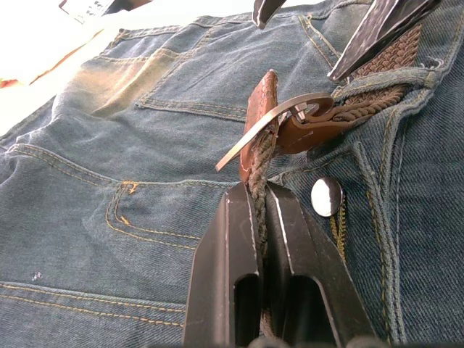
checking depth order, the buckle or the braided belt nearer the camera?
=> The buckle
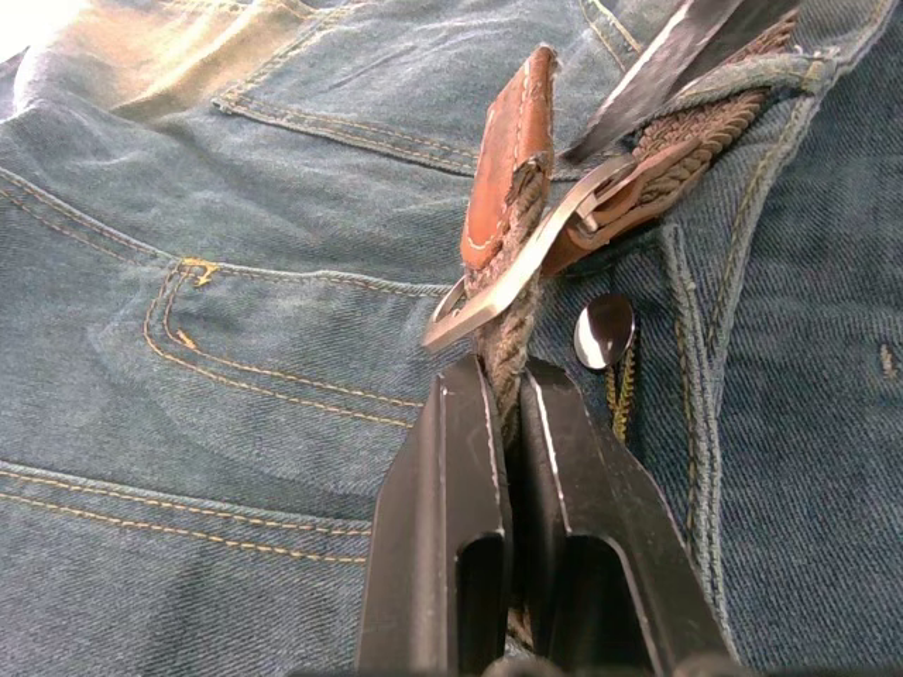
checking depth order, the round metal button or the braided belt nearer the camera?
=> The braided belt
